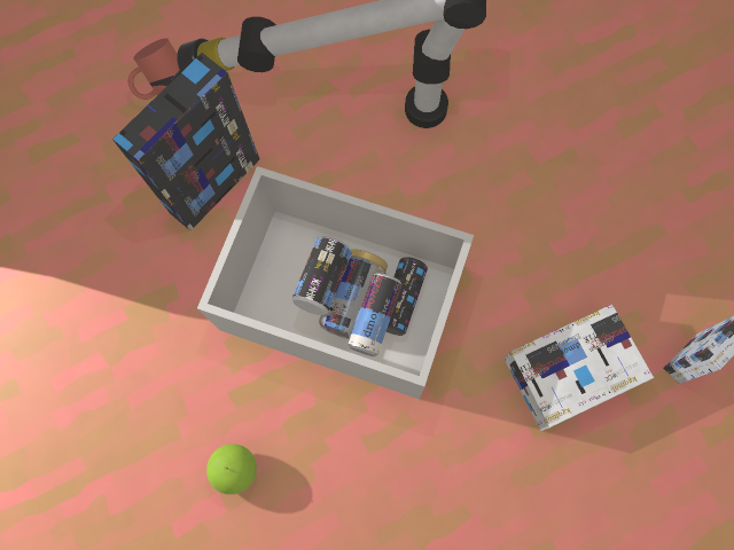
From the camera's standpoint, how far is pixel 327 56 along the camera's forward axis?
4.865 feet

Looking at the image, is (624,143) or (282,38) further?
(624,143)

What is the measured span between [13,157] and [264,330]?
678 mm

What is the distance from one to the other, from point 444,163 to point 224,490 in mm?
718

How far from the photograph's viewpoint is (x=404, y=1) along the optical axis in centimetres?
112.3

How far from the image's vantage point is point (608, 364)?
1226 millimetres

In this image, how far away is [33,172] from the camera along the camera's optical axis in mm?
1424

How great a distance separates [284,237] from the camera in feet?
4.508

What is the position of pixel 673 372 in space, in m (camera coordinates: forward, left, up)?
(1.273, -0.532, -0.170)

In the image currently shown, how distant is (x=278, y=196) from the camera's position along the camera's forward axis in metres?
1.304

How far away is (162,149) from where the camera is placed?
1118mm

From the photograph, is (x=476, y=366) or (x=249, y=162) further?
(x=249, y=162)

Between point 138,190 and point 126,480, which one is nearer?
point 126,480

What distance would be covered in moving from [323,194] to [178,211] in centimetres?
27.2

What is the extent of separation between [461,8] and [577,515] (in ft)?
2.747

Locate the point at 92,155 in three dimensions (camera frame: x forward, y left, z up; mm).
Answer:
(1432, 536, 234)

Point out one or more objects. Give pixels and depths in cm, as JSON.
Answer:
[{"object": "can", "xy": [321, 275], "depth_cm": 121.5}, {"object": "box", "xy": [577, 367], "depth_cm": 122.6}]

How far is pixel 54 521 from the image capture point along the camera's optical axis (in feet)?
4.080
